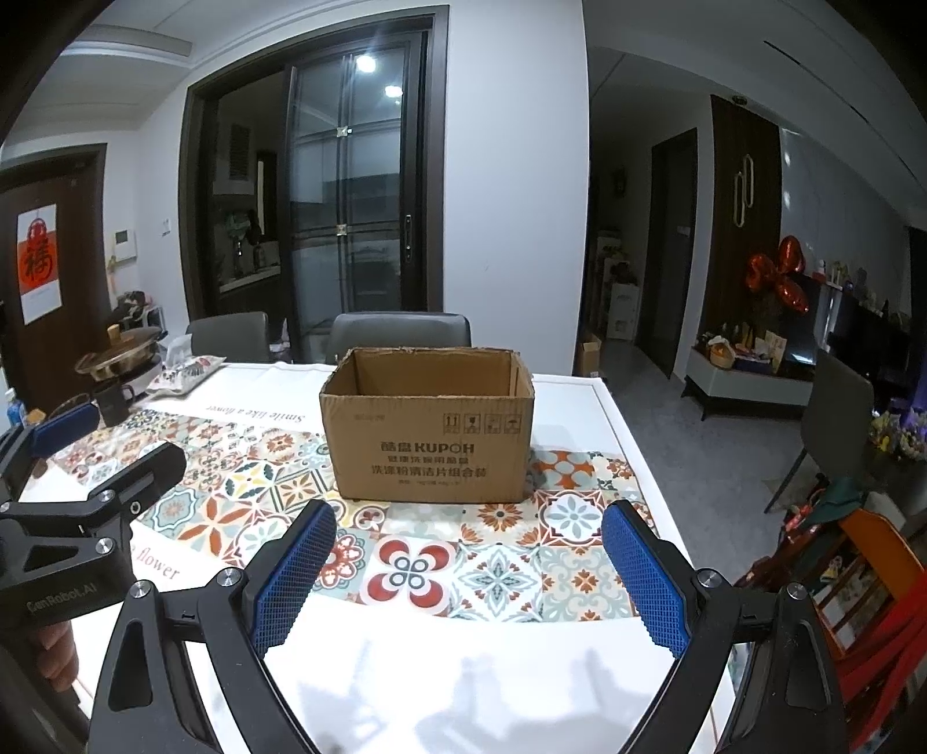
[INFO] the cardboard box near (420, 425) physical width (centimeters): 22.9
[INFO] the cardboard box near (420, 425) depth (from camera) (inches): 14.8
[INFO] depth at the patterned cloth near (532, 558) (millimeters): 359
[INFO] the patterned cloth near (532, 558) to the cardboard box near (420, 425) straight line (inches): 7.5
